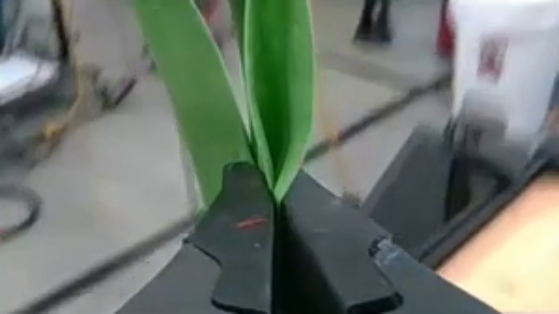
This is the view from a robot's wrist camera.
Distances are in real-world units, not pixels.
the spot at (429, 71) ↔ the spot at (505, 210) distance ... 2.55 metres.
the spot at (401, 51) ↔ the spot at (176, 210) distance ... 1.76 metres.
the spot at (301, 249) ↔ the spot at (430, 32) distance ... 3.70 metres.
depth to the spot at (430, 32) ... 3.60 metres.
the spot at (505, 210) camera range ... 0.69 metres.
camera-to-spot at (429, 71) distance ... 3.14 metres.
